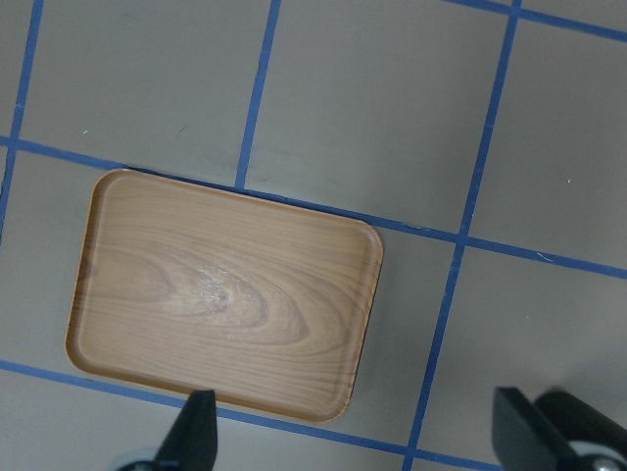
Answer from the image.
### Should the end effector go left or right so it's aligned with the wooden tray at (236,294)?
left

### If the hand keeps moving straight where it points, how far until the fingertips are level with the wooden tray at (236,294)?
327 mm

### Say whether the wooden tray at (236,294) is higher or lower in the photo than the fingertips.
higher

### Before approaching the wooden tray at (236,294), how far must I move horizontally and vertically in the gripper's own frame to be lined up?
101 mm left, 42 mm down

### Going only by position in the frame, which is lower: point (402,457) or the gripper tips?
point (402,457)

